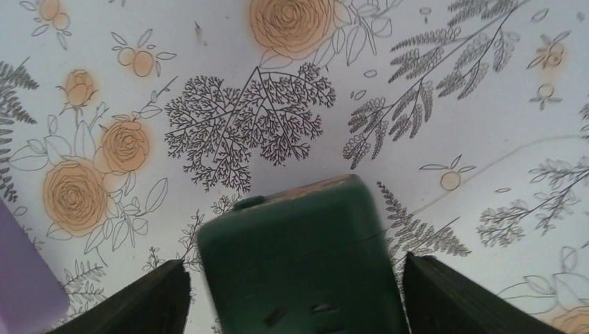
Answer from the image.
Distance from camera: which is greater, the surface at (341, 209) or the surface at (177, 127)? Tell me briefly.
Farther: the surface at (177, 127)

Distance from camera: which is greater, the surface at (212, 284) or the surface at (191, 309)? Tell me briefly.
Farther: the surface at (191, 309)

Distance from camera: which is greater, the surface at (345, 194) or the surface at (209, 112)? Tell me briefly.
Farther: the surface at (209, 112)

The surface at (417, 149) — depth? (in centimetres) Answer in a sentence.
Its depth is about 13.2 cm.

